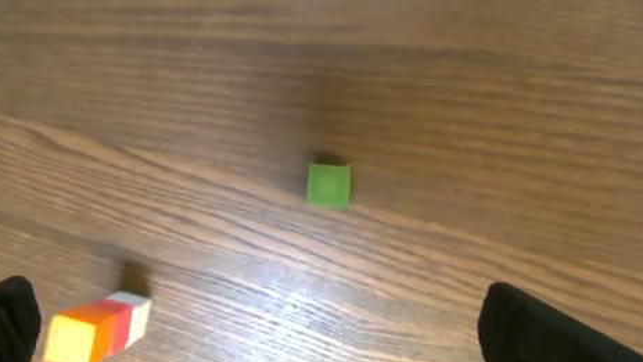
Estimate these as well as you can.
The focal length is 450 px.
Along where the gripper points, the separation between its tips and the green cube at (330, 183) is 0.171 metres.
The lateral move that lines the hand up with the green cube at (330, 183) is 0.035 metres to the right.
